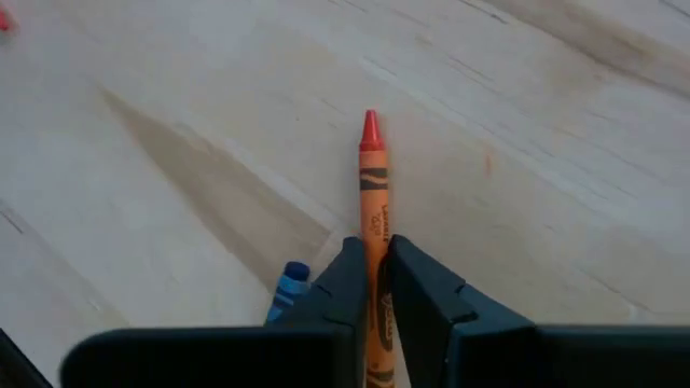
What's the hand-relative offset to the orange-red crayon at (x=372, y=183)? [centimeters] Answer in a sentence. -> It's 0.5 centimetres to the left, 2.8 centimetres up and 1.3 centimetres back.
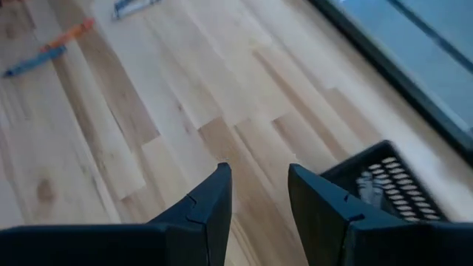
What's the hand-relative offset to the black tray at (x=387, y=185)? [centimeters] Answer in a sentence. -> It's 16.5 centimetres to the right, 10.3 centimetres down and 15.0 centimetres forward.
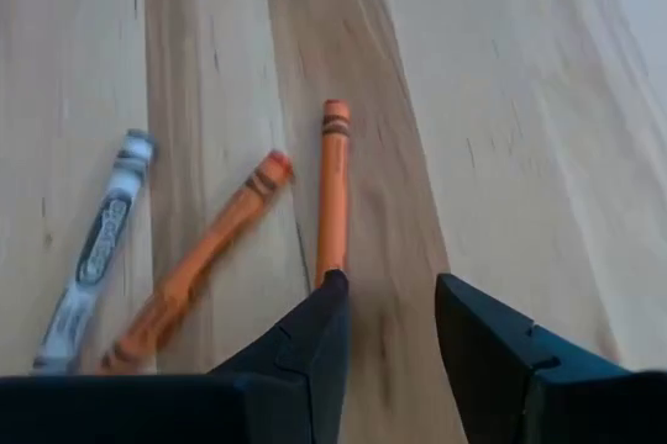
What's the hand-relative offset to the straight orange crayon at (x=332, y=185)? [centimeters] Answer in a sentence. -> It's 1.9 centimetres to the left, 2.3 centimetres up and 2.4 centimetres forward.
